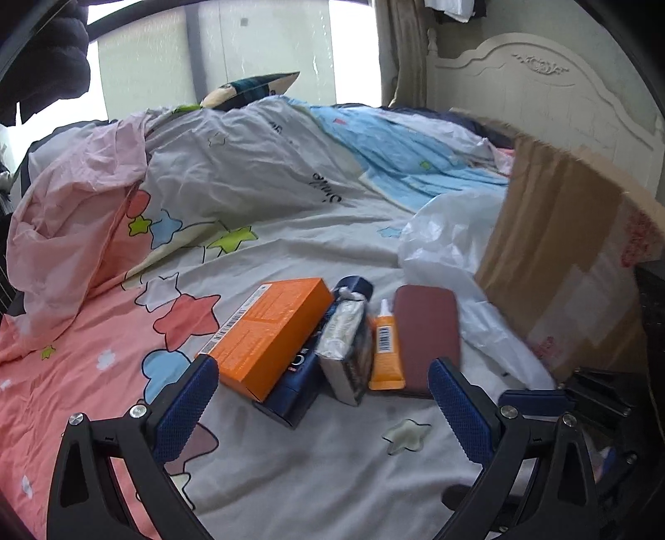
Point 404,179: less than 24 cm from camera?
No.
Does the star-printed bedsheet @ 341,465 lie farther from the camera than the white plastic bag @ 449,237?
No.
How far is point 235,146 from where the picture was taken? Answer in a sentence.
The distance between the lens and point 235,146 is 32.8 cm.
